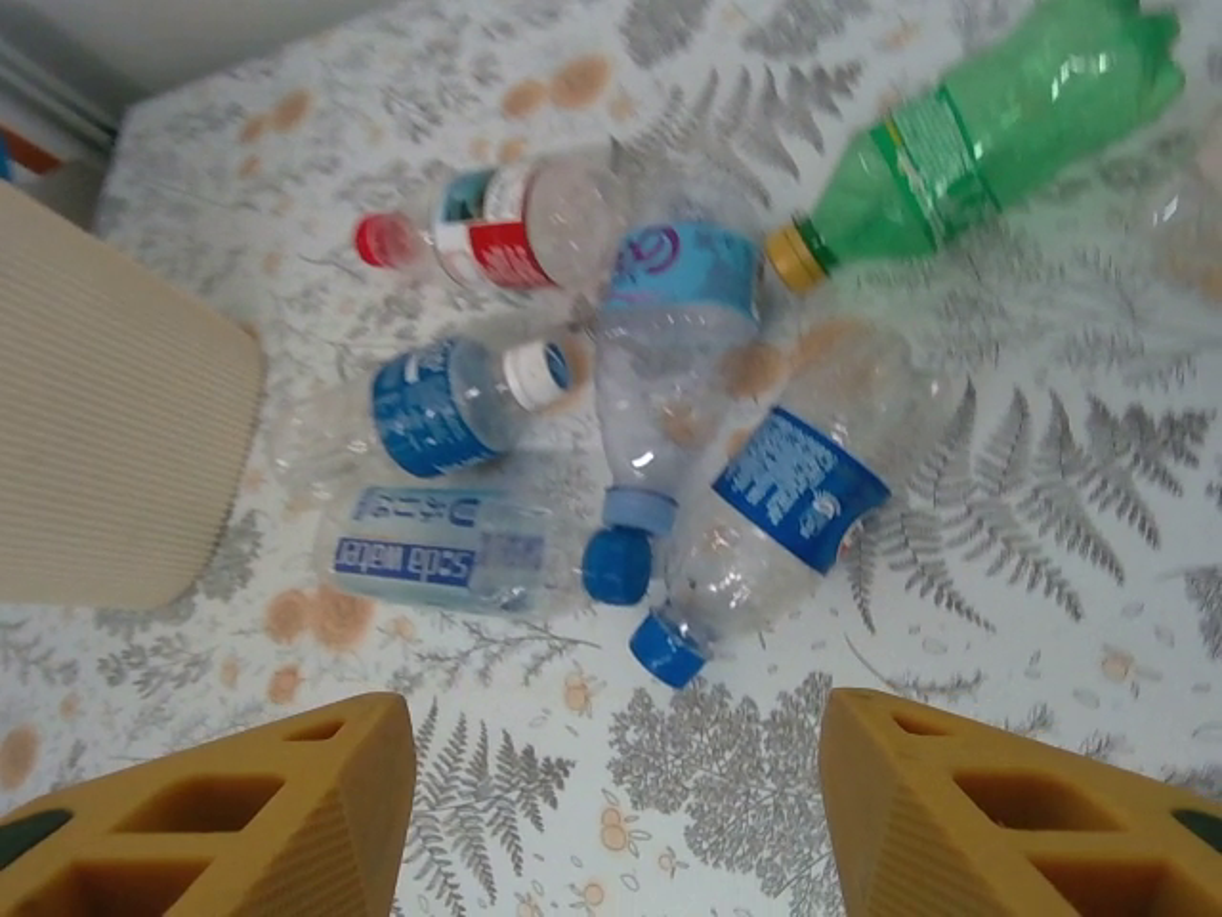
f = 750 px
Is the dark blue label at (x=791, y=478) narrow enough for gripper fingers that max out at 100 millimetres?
Yes
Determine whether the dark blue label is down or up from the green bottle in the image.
Down
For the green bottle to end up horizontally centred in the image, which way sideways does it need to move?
Left
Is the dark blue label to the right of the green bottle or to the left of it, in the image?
Left
